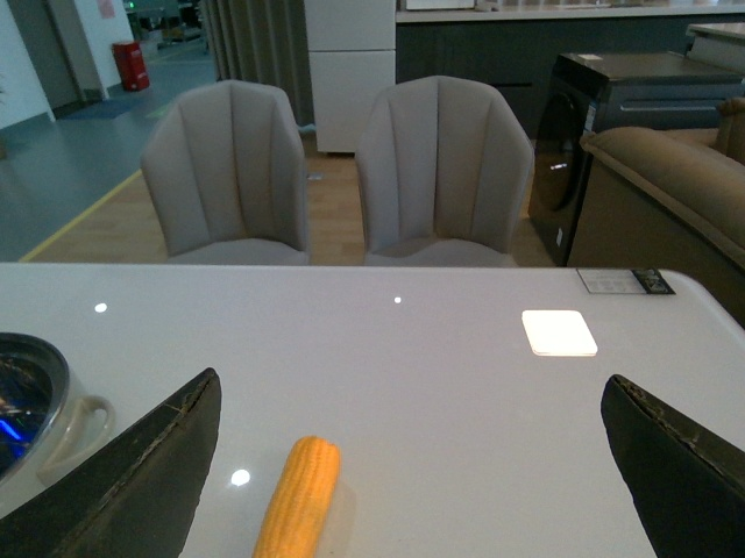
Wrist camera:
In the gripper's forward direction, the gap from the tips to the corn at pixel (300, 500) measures 16.6 cm.
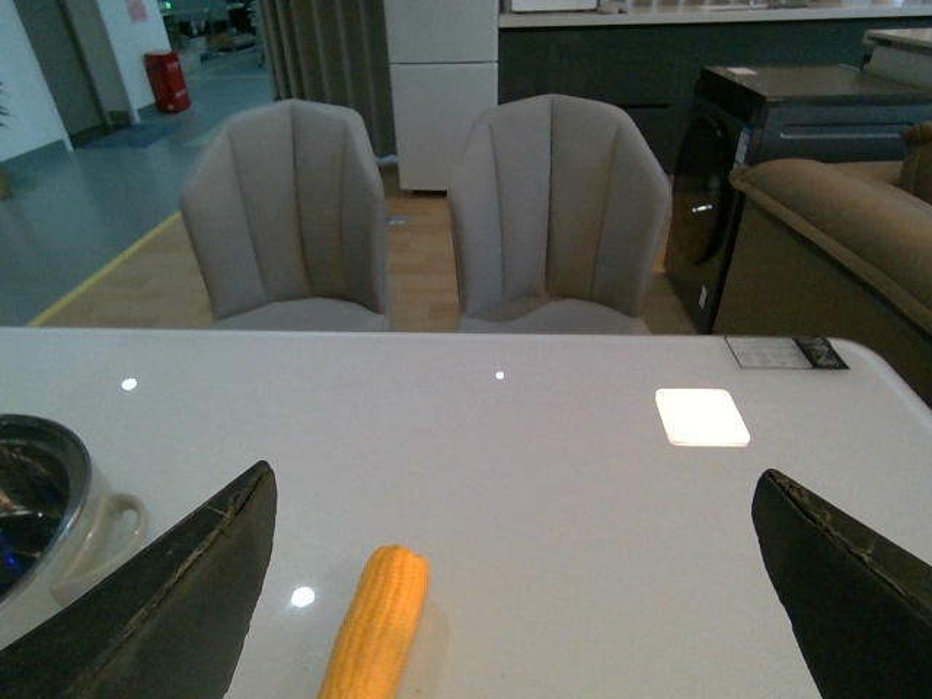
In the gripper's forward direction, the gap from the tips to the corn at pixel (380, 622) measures 16.9 cm.
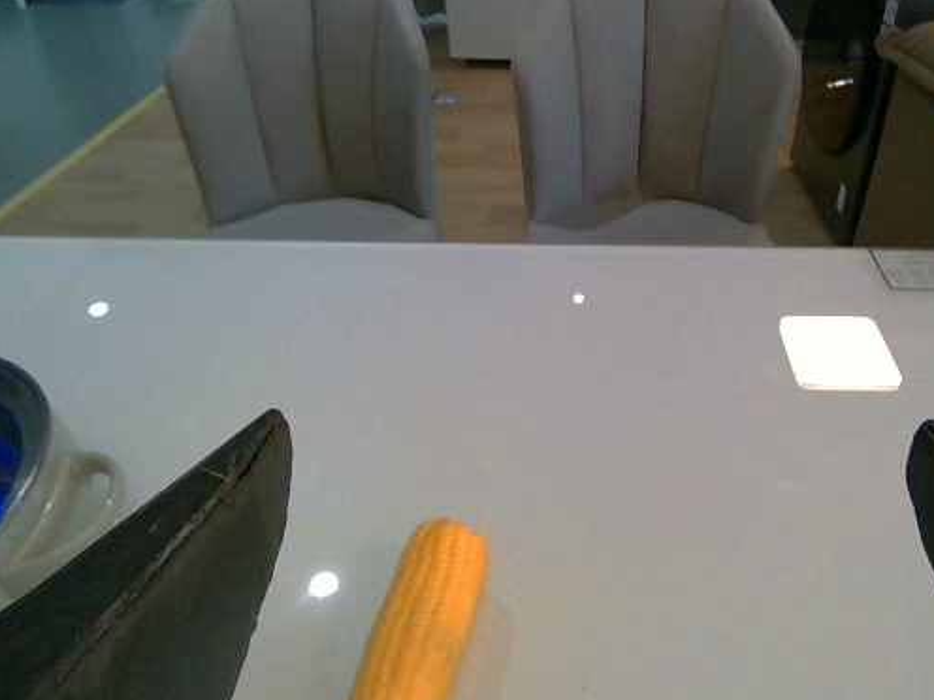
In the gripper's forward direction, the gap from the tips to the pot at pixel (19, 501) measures 17.6 cm.
